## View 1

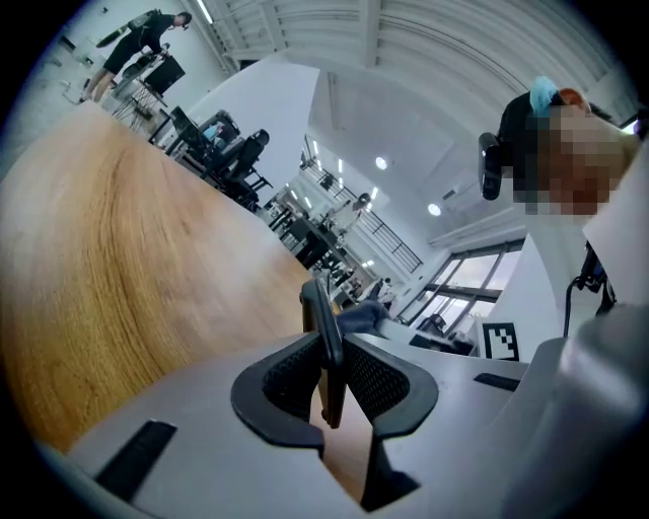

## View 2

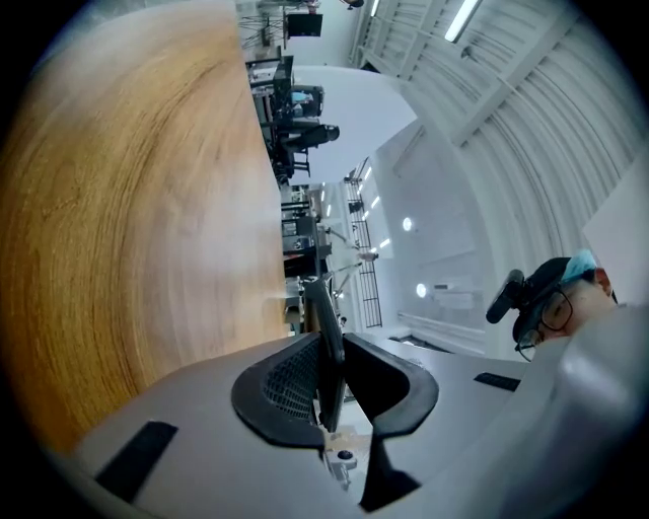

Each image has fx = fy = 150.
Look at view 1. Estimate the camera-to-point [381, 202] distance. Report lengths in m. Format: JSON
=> {"answer_m": 6.64}
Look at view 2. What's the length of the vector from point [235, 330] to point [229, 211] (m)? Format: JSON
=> {"answer_m": 0.26}
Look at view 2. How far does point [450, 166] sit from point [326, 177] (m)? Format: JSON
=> {"answer_m": 4.67}
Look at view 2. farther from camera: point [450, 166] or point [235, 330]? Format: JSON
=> {"answer": "point [450, 166]"}
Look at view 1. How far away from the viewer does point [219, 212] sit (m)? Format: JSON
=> {"answer_m": 0.41}
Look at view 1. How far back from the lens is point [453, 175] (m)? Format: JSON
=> {"answer_m": 3.75}
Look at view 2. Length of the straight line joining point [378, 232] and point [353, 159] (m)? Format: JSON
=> {"answer_m": 3.86}
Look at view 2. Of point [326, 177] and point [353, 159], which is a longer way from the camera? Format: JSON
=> {"answer": "point [326, 177]"}
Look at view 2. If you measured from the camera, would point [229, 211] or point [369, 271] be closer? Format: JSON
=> {"answer": "point [229, 211]"}
